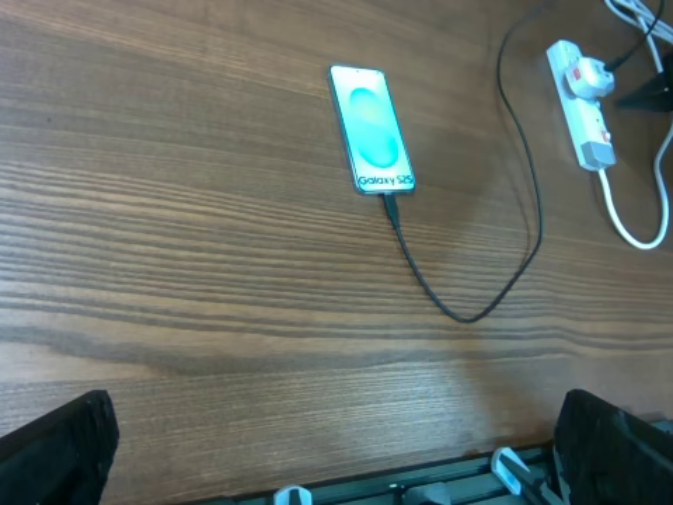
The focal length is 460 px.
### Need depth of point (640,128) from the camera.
About 746mm.

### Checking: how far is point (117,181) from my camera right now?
About 347mm.

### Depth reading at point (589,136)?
About 625mm.

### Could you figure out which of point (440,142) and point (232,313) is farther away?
Point (440,142).

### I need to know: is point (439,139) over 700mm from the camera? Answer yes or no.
No.

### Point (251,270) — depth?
About 373mm.

